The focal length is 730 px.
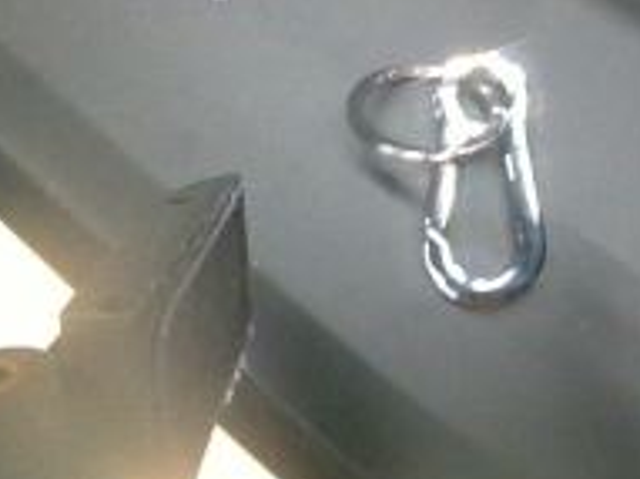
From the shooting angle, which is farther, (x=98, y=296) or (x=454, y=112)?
(x=454, y=112)

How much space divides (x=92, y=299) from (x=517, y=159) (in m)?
0.095

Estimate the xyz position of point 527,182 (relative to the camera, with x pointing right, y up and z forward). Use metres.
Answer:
(0.042, 0.011, 0.142)

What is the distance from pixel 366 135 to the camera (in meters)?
0.149

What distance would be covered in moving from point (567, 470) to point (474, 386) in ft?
0.076

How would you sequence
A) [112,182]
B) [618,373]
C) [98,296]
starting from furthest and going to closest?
1. [112,182]
2. [618,373]
3. [98,296]

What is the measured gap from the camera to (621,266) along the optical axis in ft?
0.449

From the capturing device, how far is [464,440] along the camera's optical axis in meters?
0.140

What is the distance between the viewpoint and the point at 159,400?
2.84 inches

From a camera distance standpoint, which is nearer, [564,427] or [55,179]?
[564,427]

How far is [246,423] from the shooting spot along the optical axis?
0.146 m

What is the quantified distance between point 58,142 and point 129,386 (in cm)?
10.5

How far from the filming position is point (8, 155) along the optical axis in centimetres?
16.4

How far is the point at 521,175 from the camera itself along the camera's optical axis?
142mm

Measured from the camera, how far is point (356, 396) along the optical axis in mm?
145

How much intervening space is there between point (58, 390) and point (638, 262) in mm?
109

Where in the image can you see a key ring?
(467, 179)

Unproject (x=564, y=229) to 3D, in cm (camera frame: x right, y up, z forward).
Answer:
(4.8, 0.2, 14.0)
